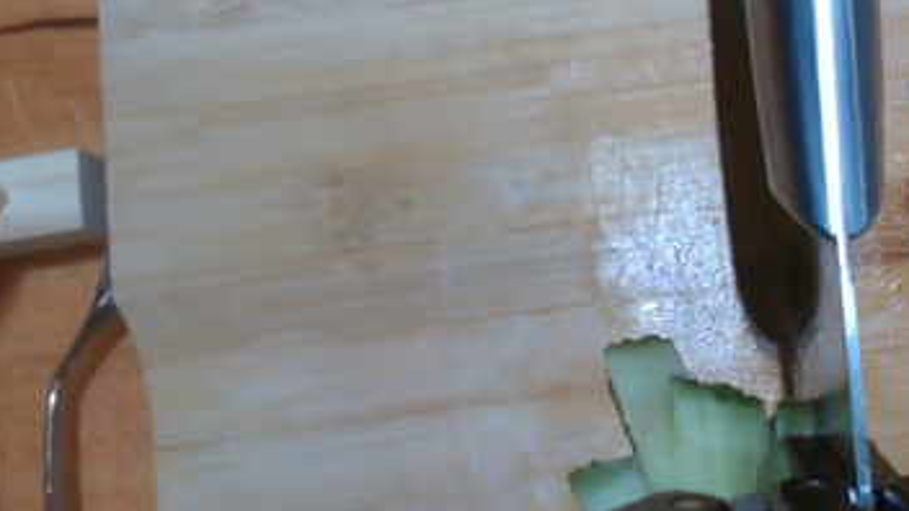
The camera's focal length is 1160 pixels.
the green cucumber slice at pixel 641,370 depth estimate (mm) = 258
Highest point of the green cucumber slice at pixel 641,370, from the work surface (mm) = 23
